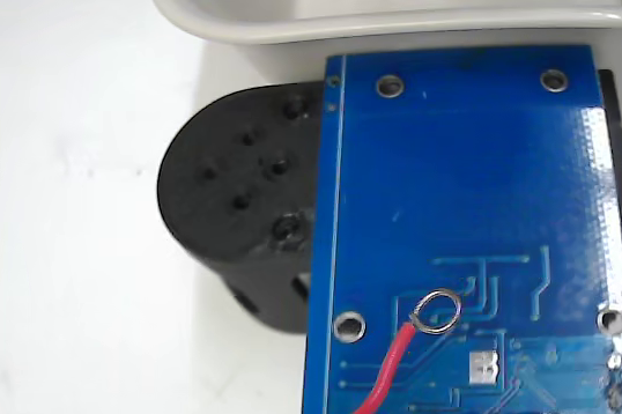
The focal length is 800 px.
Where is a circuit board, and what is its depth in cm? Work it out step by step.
Location: (468, 182)
Endpoints: (314, 251), (621, 242)
Apparent size = sqrt((621 - 314)**2 + (251 - 242)**2) = 307 px
Physical size ~ 8.5 cm
Depth = focal length * physical size / apparent size = 800 * 8.5 / 307 = 22.1 cm
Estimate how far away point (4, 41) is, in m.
0.412
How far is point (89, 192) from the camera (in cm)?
35.0
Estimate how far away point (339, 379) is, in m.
0.207
